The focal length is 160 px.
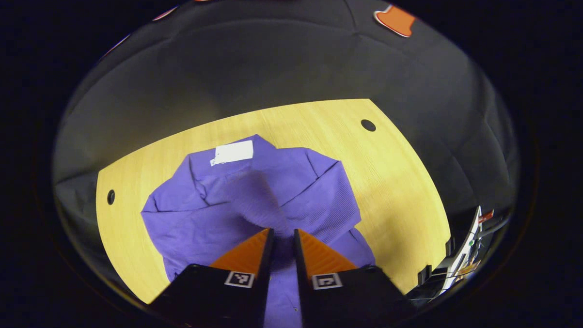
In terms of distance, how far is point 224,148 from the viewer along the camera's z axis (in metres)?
0.359

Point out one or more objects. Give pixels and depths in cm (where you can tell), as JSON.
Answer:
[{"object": "wooden table", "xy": [392, 187], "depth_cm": 35.6}, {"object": "purple garment", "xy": [208, 226], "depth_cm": 26.0}, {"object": "sleeve cuff", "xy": [261, 199]}]

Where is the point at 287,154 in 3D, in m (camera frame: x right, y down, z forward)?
(-0.009, -0.025, 0.371)

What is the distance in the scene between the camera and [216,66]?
21.4 cm

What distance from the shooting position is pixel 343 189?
0.321 meters

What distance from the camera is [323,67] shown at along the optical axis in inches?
12.13

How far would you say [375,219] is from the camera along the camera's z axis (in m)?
0.310

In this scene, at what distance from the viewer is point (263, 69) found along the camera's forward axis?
0.887 feet

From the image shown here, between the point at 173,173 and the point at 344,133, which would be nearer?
the point at 173,173

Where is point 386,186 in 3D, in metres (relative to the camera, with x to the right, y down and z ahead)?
(0.254, 0.065, 0.356)

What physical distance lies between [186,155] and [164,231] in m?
0.226

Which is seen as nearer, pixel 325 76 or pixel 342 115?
pixel 325 76

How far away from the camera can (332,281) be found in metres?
0.057

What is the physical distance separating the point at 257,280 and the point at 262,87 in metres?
0.401

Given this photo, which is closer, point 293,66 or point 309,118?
point 293,66

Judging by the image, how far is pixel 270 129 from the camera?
1.363ft

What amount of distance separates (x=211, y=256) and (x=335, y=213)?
0.274 m

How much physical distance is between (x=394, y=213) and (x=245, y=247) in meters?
0.382
